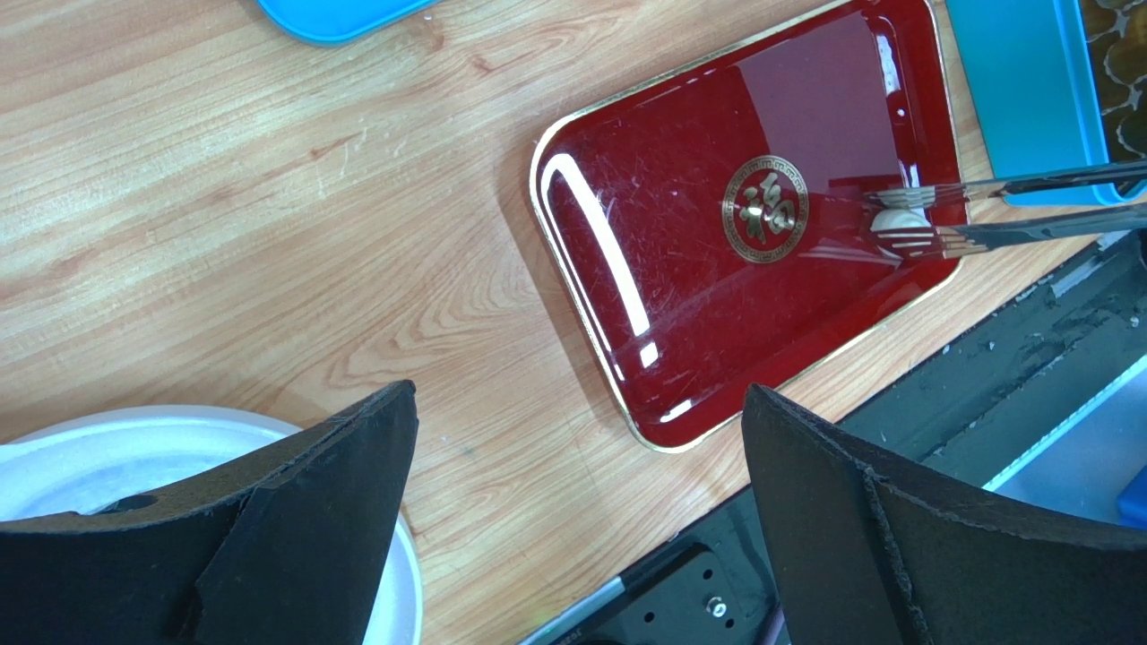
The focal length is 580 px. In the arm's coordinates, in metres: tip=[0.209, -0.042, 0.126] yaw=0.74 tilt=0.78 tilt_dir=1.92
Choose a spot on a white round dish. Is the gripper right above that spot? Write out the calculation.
White round dish: at (117, 453)
Spot straight below the gripper: (485, 328)
Offset right in the image ~ -0.137 m
Offset up in the image ~ -0.036 m
Image right, in the arm's axes = (cos(yaw), sin(yaw)) = (cos(0.74), sin(0.74)) = (0.738, 0.674)
Image up, in the arm's axes = (-sin(yaw), cos(yaw)) = (-0.674, 0.738)
Move = offset right * image right + offset up * image up = -0.137 * (0.738, 0.674) + (-0.036) * (-0.674, 0.738) = (-0.077, -0.119) m
Goal = tip + move = (0.209, -0.042) + (-0.077, -0.119) = (0.132, -0.161) m
Length of the move = sqrt((-0.077)**2 + (-0.119)**2) = 0.142 m
Lined up (within 0.02 m)? 0.142 >= 0.02, so no
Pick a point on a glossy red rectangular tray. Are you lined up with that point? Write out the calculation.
Glossy red rectangular tray: at (702, 177)
Spot straight below the gripper: (485, 328)
Offset right in the image ~ 0.108 m
Offset up in the image ~ 0.069 m
Image right, in the arm's axes = (cos(yaw), sin(yaw)) = (cos(0.74), sin(0.74)) = (0.738, 0.674)
Image up, in the arm's axes = (-sin(yaw), cos(yaw)) = (-0.674, 0.738)
Move = offset right * image right + offset up * image up = 0.108 * (0.738, 0.674) + 0.069 * (-0.674, 0.738) = (0.033, 0.124) m
Goal = tip + move = (0.209, -0.042) + (0.033, 0.124) = (0.242, 0.082) m
Length of the move = sqrt(0.033**2 + 0.124**2) = 0.128 m
Lined up (within 0.02 m)? 0.128 >= 0.02, so no
